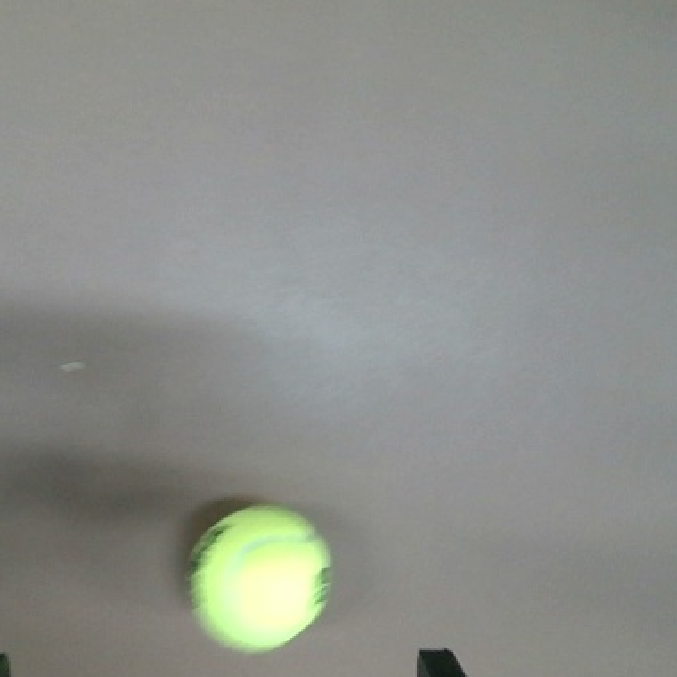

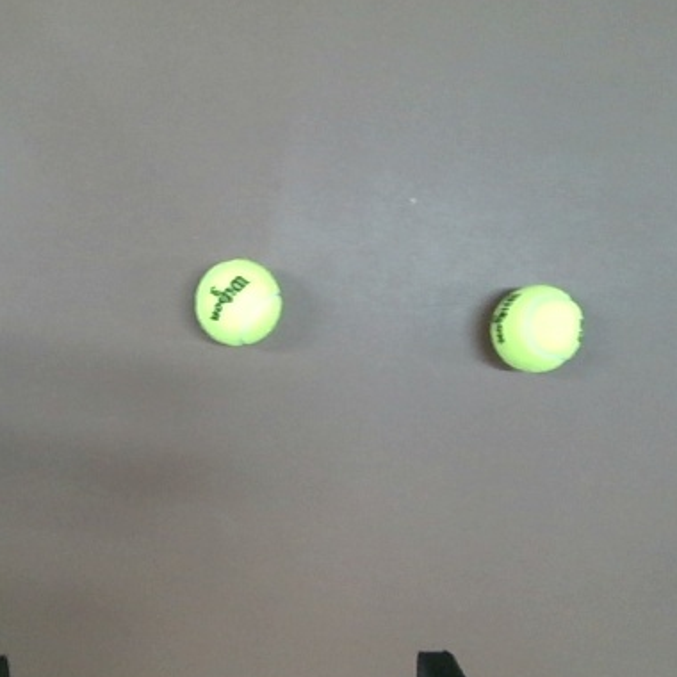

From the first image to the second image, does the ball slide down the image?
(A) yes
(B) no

(B) no

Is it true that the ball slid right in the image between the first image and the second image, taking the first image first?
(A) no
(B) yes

(B) yes

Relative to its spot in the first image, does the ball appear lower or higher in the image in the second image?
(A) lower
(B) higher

(B) higher

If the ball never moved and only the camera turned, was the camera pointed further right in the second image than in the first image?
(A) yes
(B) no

(B) no

